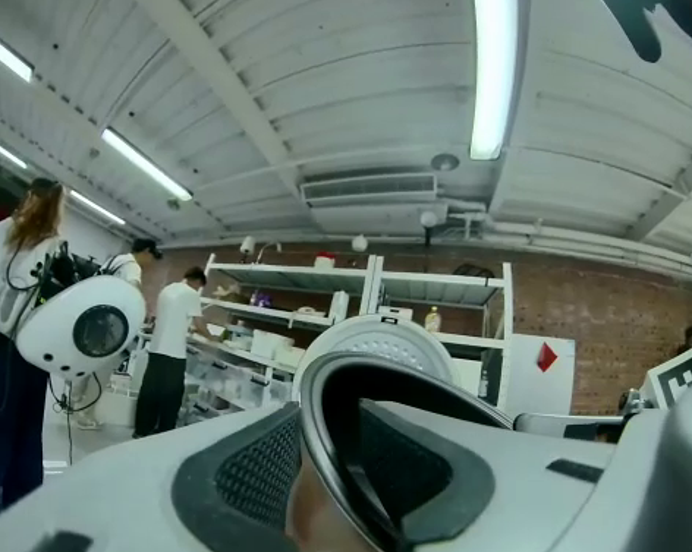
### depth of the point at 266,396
148.8 centimetres

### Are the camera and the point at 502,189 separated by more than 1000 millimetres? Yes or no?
yes

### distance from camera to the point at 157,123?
157.4 centimetres

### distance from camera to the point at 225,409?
157.0 centimetres

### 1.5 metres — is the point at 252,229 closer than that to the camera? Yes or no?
no

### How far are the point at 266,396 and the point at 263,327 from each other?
101.9 centimetres

